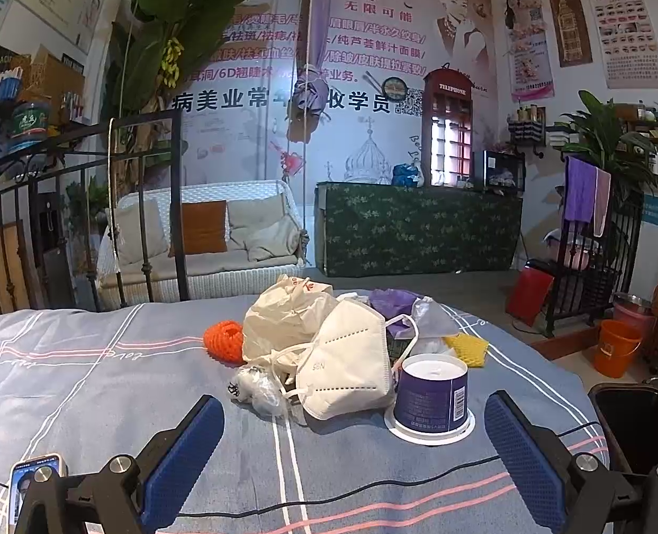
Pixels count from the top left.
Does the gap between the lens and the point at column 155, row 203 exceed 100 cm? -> yes
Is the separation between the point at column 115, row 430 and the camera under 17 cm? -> no
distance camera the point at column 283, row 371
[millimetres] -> about 299 mm
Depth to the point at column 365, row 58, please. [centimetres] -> about 251.9 cm
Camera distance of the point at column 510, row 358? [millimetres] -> about 385 mm
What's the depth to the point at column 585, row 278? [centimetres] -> about 155.2 cm
